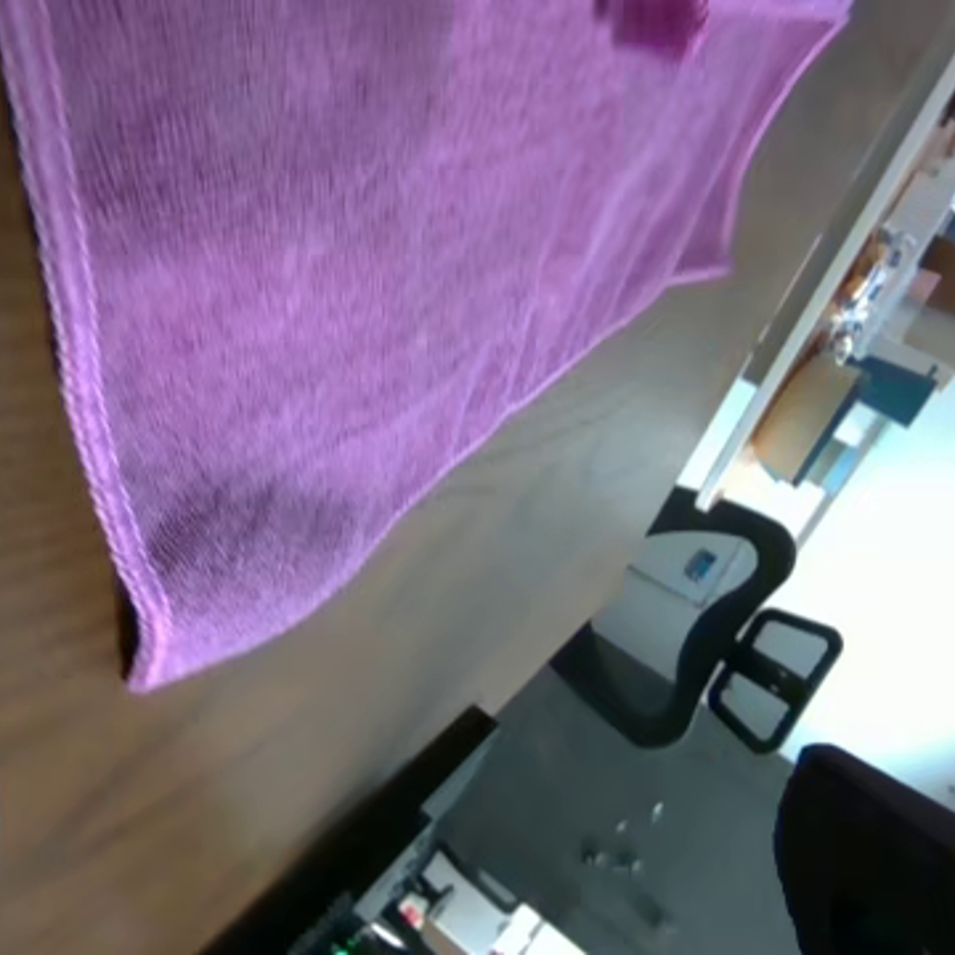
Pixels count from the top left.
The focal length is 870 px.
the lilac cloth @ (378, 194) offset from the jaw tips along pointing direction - 0.083 meters
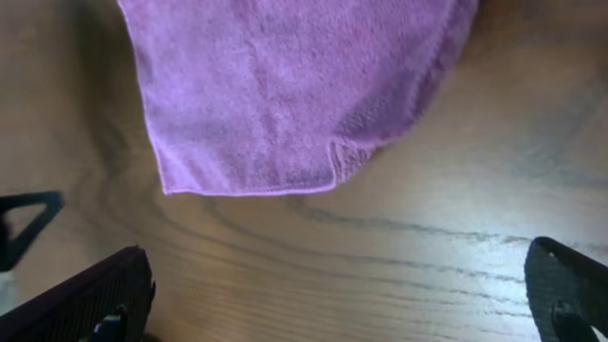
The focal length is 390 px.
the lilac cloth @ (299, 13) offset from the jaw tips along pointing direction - 0.142 meters
